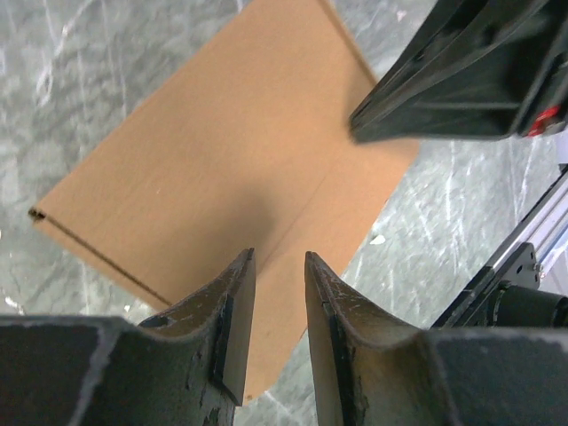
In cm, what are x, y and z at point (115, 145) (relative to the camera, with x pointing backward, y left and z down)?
(-13.8, 6.7, -2.8)

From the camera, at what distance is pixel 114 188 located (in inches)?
5.44

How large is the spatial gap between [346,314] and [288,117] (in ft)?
0.41

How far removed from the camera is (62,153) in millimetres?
171

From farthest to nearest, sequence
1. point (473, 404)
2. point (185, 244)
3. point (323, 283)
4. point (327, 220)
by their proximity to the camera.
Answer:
1. point (327, 220)
2. point (185, 244)
3. point (323, 283)
4. point (473, 404)

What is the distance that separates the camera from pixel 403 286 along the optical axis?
31.8 cm

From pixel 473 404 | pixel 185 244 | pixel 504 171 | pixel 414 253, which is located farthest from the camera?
pixel 504 171

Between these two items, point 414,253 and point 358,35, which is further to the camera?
point 414,253

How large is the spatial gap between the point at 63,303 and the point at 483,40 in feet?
0.74

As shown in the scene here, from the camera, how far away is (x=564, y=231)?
0.51 metres

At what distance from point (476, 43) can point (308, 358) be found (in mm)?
223

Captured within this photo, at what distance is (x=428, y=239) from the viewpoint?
1.098 ft

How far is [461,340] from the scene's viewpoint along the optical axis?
0.111 ft

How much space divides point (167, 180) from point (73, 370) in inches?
4.84

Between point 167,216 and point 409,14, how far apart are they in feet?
0.94

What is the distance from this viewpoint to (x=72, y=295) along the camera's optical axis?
177mm

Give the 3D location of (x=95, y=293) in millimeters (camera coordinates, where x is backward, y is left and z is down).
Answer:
(-182, 99, 41)

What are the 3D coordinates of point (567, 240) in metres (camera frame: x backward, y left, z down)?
(-0.514, -0.425, 0.038)

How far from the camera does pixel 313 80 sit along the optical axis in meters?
0.19

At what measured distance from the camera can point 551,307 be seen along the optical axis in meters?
0.34

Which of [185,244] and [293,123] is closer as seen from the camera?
[185,244]

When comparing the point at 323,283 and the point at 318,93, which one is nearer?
the point at 323,283

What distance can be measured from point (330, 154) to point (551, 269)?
51.9 centimetres
